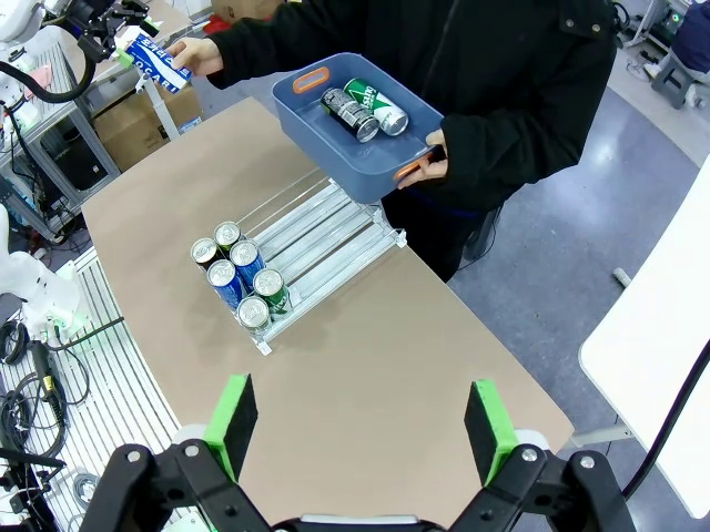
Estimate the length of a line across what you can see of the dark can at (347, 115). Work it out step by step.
Physical size ~ 5.0 cm
Edge pixels: (340, 124), (359, 103)
Size in the image = sqrt((359 - 340)**2 + (124 - 103)**2) = 28 px
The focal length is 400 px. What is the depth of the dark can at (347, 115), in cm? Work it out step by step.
Depth = focal length * physical size / size in the image = 400 * 5.0 / 28 = 71.4 cm
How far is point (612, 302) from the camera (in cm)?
173.5
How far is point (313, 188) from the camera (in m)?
0.916
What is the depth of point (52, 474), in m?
0.726
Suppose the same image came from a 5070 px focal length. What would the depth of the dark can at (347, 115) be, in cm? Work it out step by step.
Depth = focal length * physical size / size in the image = 5070 * 5.0 / 28 = 905.4 cm
